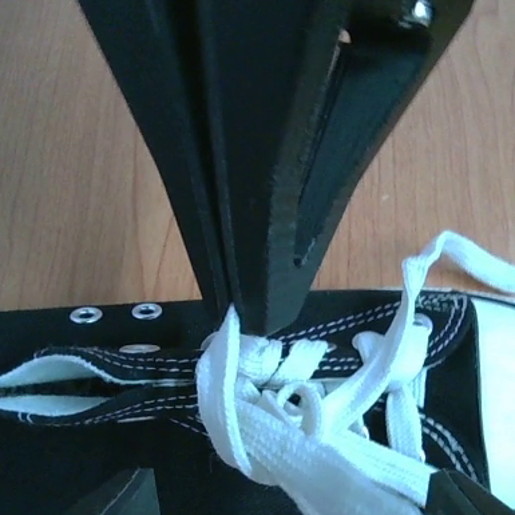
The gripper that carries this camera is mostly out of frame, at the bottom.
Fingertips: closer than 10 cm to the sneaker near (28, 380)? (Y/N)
Y
